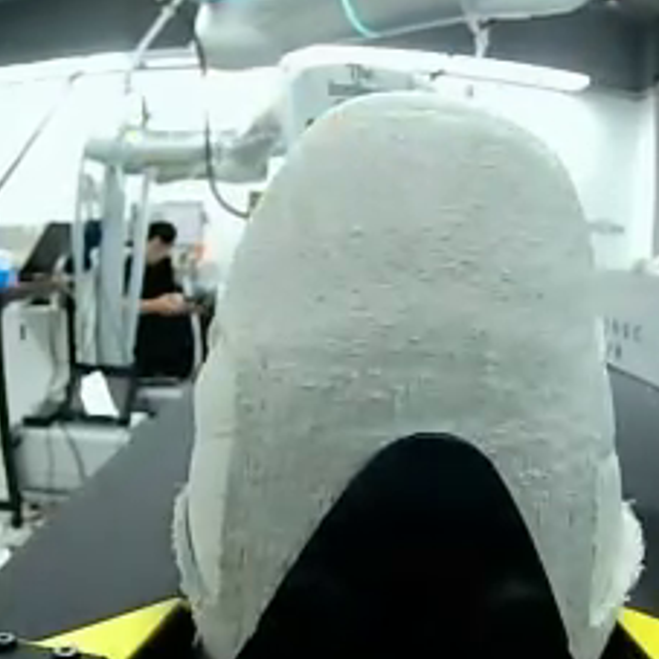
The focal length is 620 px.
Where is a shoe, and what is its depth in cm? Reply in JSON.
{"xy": [407, 294], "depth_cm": 8.1}
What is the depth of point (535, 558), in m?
0.078
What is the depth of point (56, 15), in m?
3.826
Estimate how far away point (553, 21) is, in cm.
439.7
